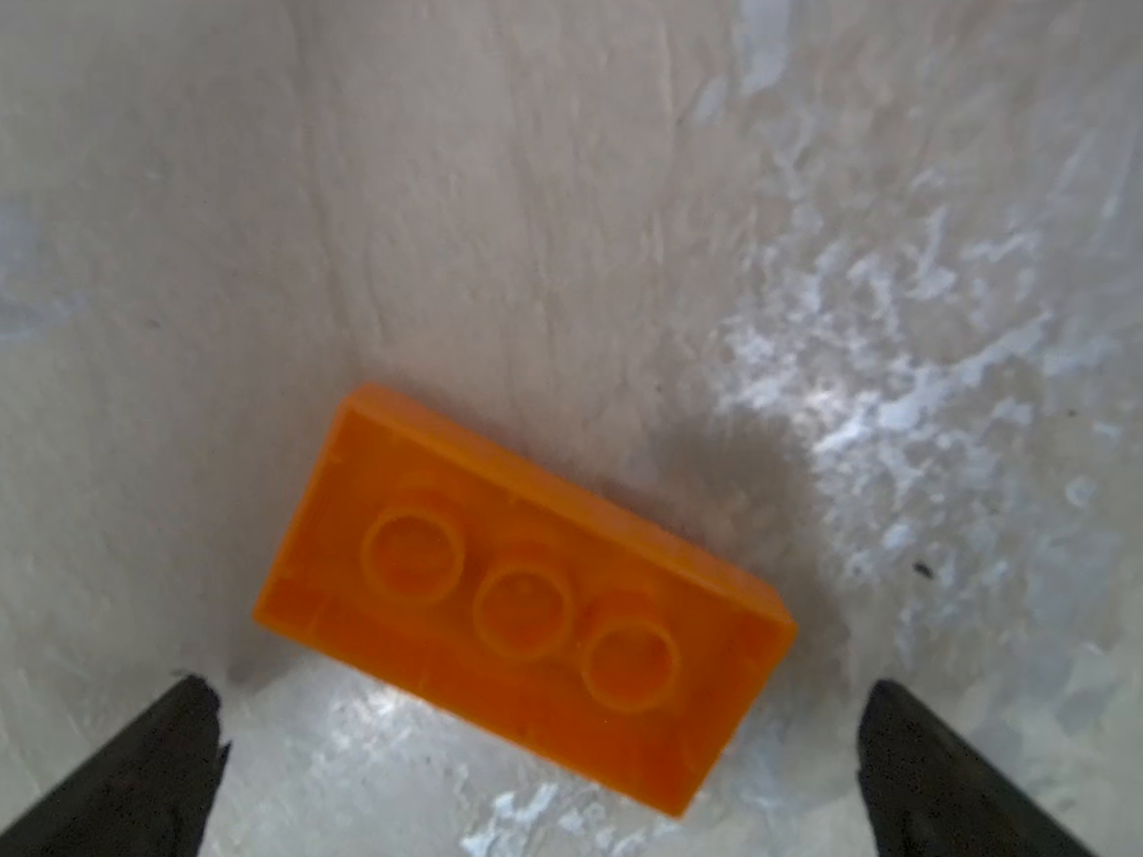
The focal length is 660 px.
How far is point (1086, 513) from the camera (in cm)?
9.5
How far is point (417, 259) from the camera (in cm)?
8.9
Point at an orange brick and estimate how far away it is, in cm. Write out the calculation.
Location: (456, 572)
Edge pixels: (303, 496), (748, 706)
Apparent size = √((748 − 303)² + (706 − 496)²) = 492 px
Physical size ≈ 6.3 cm
Distance = focal length × physical size ÷ apparent size = 660 × 6.3 ÷ 492 = 8.5 cm
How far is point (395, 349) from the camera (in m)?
0.09
